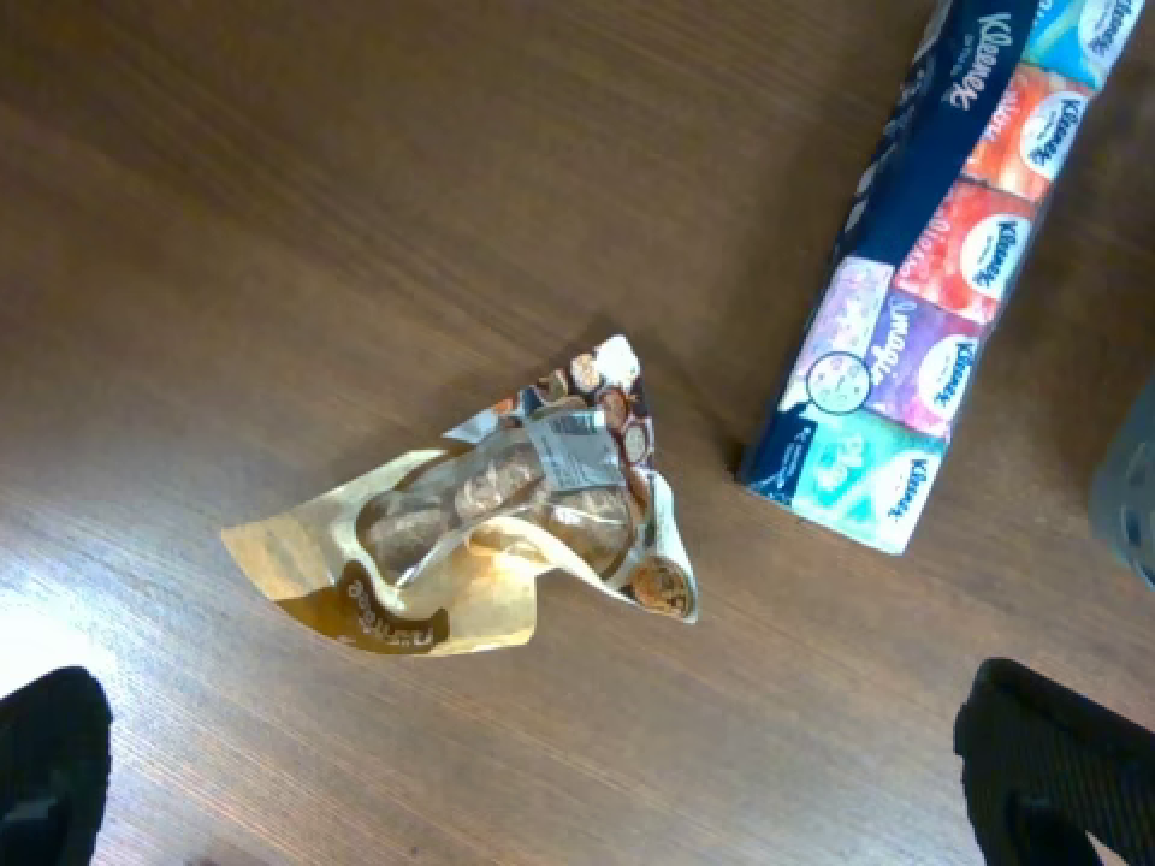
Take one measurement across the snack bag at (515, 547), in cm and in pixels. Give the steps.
Physical size ≈ 16.3 cm
Edge pixels: (336, 637), (659, 476)
Size in the image = √((659 - 336)² + (637 - 476)²) = 361 px
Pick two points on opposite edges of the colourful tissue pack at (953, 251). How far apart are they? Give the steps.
Physical size ≈ 7.5 cm
Edge pixels: (851, 207), (1015, 278)
Size in the image = √((1015 - 851)² + (278 - 207)²) = 179 px
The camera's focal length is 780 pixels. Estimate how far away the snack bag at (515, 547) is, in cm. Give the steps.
Depth = focal length × physical size / size in the image = 780 × 16.3 / 361 = 35.2 cm
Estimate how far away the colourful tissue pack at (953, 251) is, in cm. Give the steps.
Depth = focal length × physical size / size in the image = 780 × 7.5 / 179 = 32.7 cm
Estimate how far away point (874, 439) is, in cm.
33.4
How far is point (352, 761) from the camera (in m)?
0.406
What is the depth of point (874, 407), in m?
0.334
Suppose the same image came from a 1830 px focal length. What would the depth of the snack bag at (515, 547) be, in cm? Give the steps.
Depth = focal length × physical size / size in the image = 1830 × 16.3 / 361 = 82.6 cm
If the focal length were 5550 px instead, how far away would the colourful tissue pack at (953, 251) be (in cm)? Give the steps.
Depth = focal length × physical size / size in the image = 5550 × 7.5 / 179 = 232.5 cm
